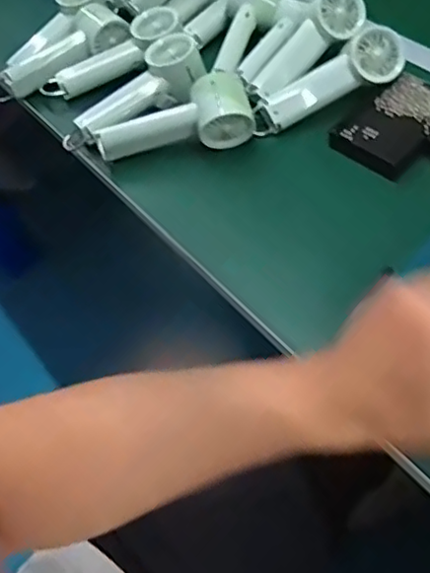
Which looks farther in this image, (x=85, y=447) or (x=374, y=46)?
(x=374, y=46)

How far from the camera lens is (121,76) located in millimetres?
761

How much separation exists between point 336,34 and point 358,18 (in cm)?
3.4

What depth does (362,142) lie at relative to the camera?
648 mm

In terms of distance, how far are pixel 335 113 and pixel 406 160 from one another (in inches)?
4.93

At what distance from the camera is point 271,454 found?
38.6 centimetres

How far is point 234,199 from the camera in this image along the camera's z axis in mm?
749

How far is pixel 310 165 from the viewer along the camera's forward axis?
0.736m

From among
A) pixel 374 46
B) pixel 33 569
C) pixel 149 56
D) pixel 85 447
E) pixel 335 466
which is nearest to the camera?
pixel 85 447

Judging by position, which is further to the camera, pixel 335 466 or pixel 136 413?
pixel 335 466

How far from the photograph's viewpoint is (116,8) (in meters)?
0.866

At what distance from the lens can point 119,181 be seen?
2.304ft

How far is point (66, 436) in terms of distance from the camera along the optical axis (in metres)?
0.405

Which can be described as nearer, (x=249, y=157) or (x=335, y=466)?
(x=335, y=466)

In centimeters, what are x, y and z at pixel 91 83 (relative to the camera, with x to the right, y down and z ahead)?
(-16.1, -26.5, 76.7)

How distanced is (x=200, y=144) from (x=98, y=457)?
0.398m

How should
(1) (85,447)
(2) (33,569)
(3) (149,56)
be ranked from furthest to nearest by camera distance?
(3) (149,56), (2) (33,569), (1) (85,447)

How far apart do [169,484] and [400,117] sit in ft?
1.539

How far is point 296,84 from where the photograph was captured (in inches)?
26.72

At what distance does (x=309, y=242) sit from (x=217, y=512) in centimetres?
35.3

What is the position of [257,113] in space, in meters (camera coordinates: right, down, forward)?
(0.050, -0.202, 0.681)

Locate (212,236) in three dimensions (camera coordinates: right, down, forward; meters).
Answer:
(-0.003, -0.066, 0.771)
